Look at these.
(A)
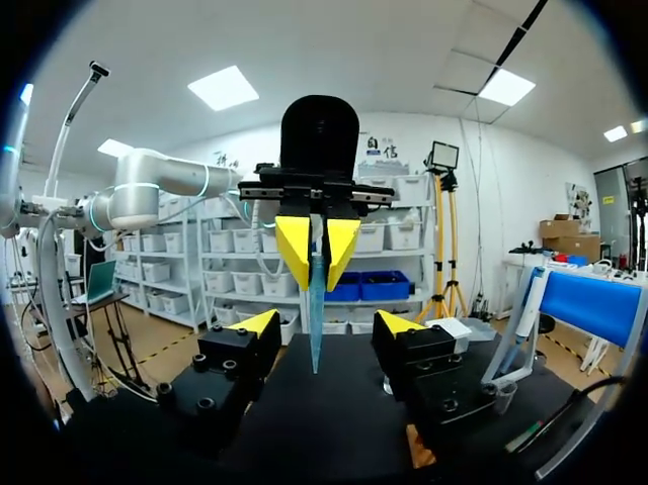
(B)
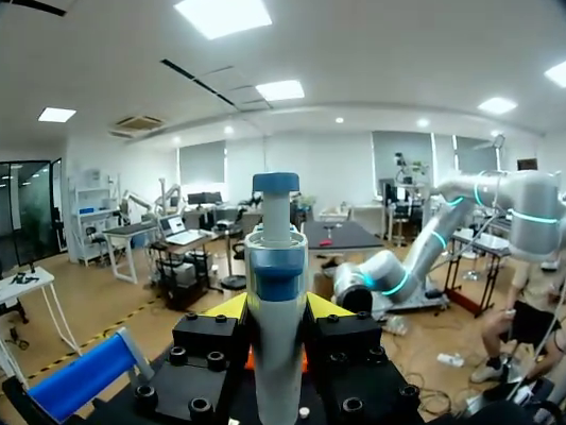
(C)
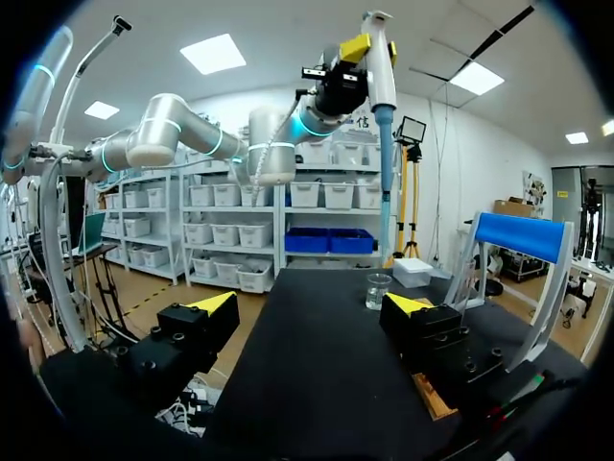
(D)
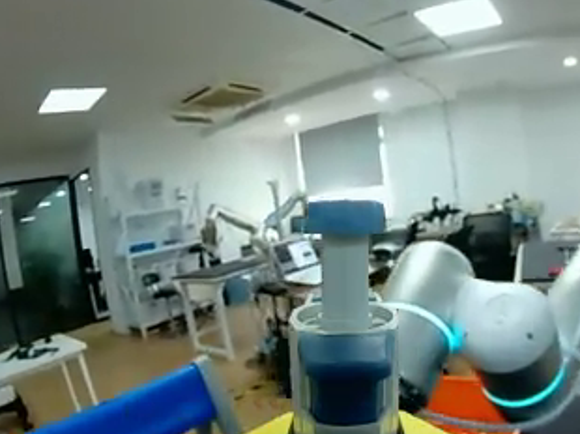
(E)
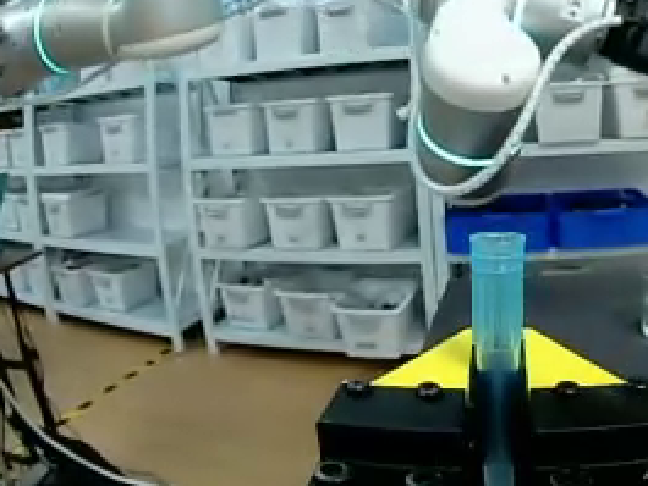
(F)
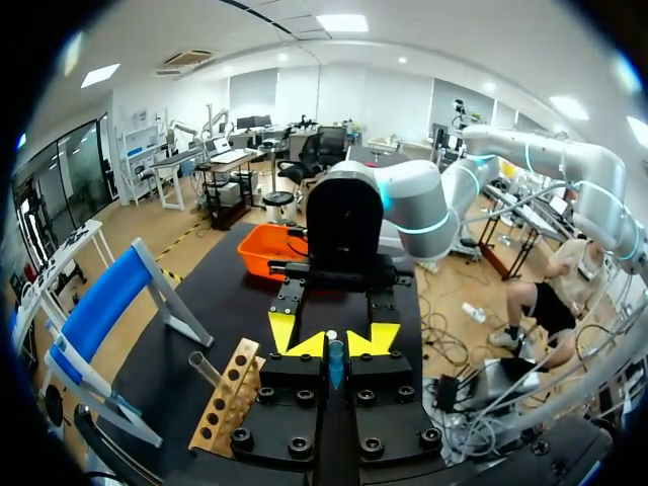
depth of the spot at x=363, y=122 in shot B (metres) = 4.25
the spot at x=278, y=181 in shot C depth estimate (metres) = 0.40
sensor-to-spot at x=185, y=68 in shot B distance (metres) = 1.94
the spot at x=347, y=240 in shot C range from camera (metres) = 1.85
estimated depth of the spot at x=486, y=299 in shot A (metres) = 2.09
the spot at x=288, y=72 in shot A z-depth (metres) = 1.57
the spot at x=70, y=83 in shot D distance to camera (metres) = 3.02
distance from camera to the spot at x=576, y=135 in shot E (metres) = 1.72
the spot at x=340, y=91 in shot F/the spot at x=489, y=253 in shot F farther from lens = spot at x=340, y=91 in shot F
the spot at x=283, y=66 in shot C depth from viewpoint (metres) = 1.87
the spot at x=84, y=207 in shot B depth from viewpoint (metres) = 3.16
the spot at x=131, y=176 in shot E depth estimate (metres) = 3.25
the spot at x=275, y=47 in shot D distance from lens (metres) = 3.30
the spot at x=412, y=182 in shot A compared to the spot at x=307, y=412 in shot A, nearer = spot at x=307, y=412 in shot A
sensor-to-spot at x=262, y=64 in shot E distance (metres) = 2.21
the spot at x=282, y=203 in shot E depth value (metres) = 2.28
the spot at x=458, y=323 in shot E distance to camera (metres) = 0.70
